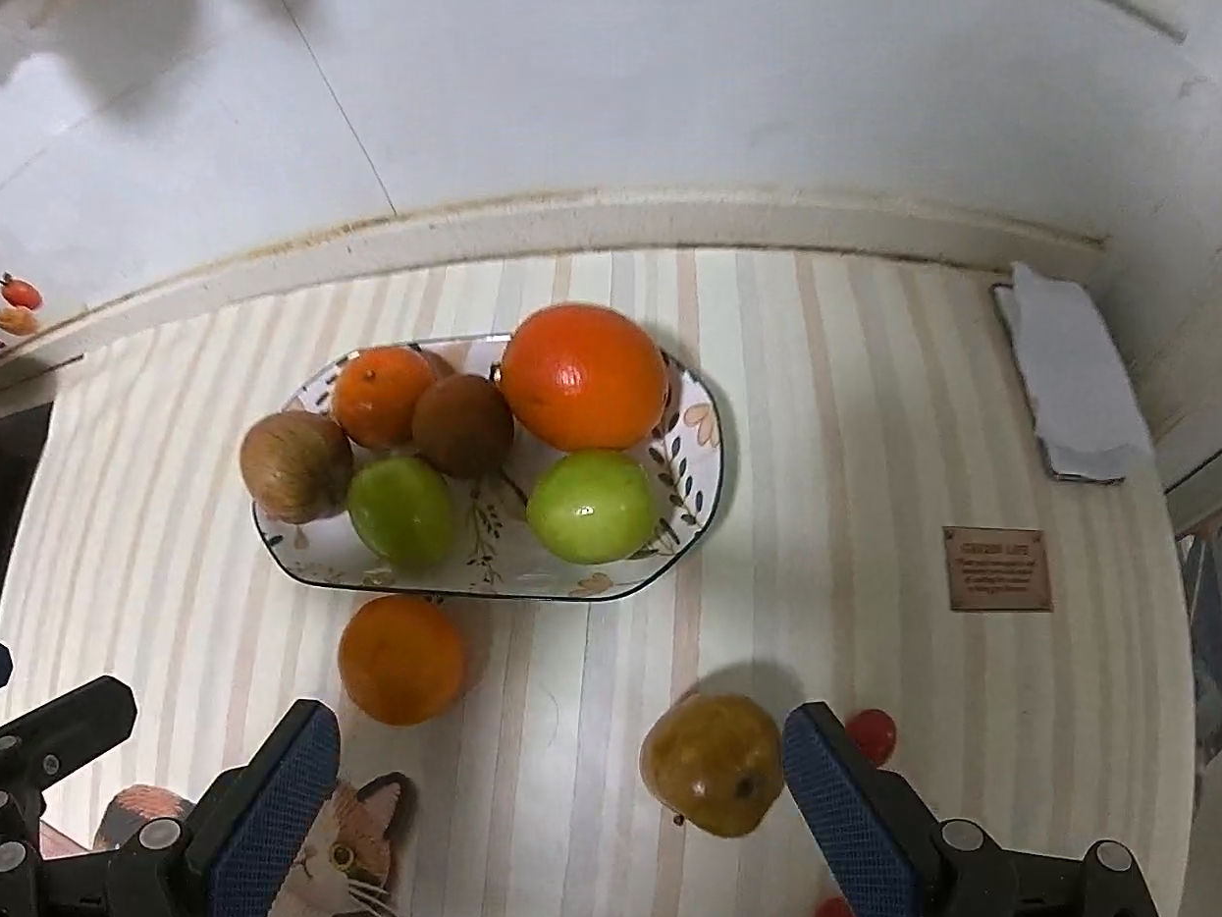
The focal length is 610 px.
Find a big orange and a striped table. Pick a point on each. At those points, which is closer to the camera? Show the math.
Big orange: at (586, 376), depth ≈ 26.8 cm
Striped table: at (837, 423), depth ≈ 31.6 cm
Compare the depths: 26.8 < 31.6
Closer to the camera: big orange
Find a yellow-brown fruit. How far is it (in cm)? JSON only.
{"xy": [712, 766], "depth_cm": 21.5}
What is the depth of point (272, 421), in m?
0.303
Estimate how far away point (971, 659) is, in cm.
26.0
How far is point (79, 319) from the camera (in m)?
0.455
